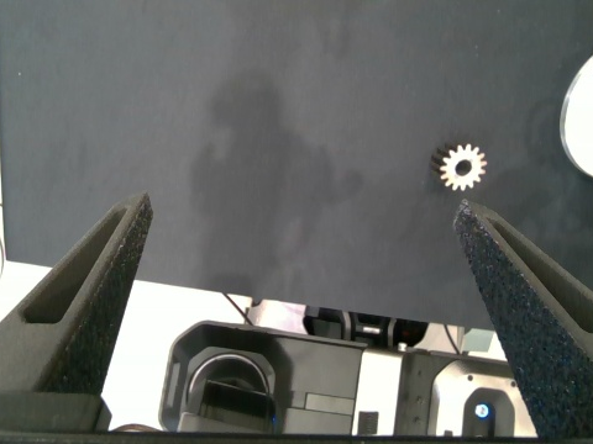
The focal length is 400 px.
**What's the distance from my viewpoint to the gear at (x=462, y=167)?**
About 37.8 centimeters.

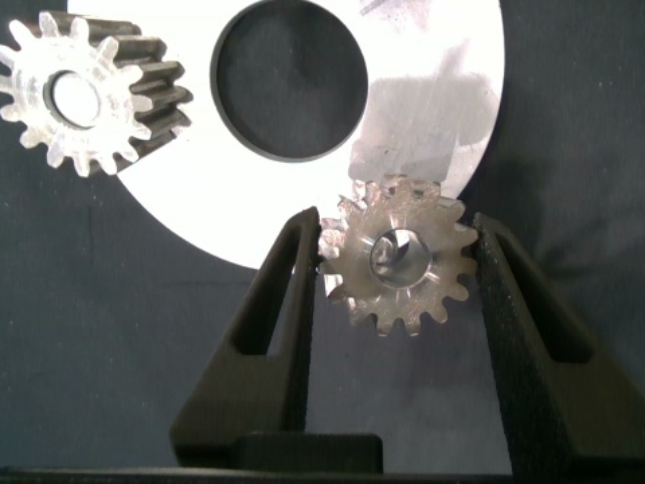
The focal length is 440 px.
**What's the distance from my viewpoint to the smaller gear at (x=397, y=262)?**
About 11.3 centimeters.

